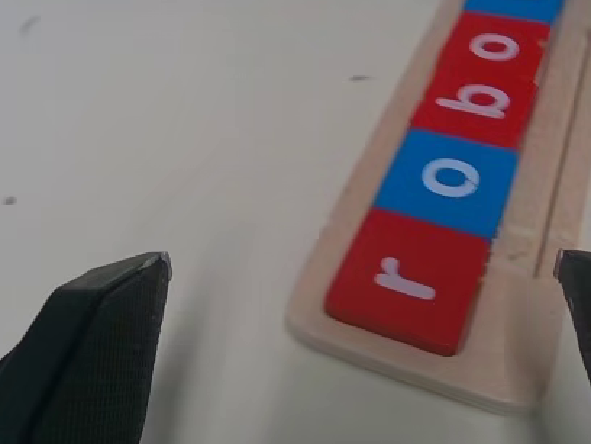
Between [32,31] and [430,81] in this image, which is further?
[32,31]

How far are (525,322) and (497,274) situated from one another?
0.043 ft

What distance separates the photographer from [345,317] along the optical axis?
0.124 m

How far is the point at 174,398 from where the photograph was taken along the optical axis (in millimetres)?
128

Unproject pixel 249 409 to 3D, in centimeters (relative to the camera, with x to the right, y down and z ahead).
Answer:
(-1.0, 4.1, 12.5)

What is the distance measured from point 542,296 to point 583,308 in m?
0.036

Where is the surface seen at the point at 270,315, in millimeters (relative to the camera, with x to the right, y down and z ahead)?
(-6, 22, 137)

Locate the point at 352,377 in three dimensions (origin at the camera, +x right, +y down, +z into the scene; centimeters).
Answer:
(1.3, 3.4, 12.6)

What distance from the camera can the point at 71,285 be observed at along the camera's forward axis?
0.083 m

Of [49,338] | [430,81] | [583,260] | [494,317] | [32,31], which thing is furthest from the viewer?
[32,31]

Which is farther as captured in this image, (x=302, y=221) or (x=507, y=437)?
(x=302, y=221)

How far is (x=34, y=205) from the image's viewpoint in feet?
0.548

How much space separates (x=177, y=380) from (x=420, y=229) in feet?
0.213

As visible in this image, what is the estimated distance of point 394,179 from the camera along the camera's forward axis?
0.144 metres

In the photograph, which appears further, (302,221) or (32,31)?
(32,31)

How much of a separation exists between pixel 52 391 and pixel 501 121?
13.0cm

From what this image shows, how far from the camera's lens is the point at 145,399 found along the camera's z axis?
92mm

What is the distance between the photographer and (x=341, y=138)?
17.1 centimetres

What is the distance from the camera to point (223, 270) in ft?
0.478

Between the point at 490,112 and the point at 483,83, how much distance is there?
1.3 centimetres

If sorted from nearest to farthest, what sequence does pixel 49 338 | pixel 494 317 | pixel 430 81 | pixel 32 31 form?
pixel 49 338, pixel 494 317, pixel 430 81, pixel 32 31

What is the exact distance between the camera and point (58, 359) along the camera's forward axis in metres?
0.067

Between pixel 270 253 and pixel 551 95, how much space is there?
98mm
